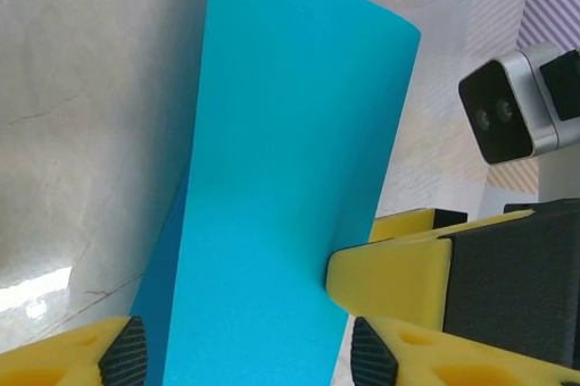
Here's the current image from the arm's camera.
[request] how far in front of the tool tip is the doubled teal sheet at (307, 64), along the approach
[reply] 62mm
[request] In the end effector frame, what up/down move lines me up with the doubled teal sheet at (307, 64)?
[reply] 43mm up
[request] Please report the left/right offset of the doubled teal sheet at (307, 64) from the gripper.
[reply] 18mm right
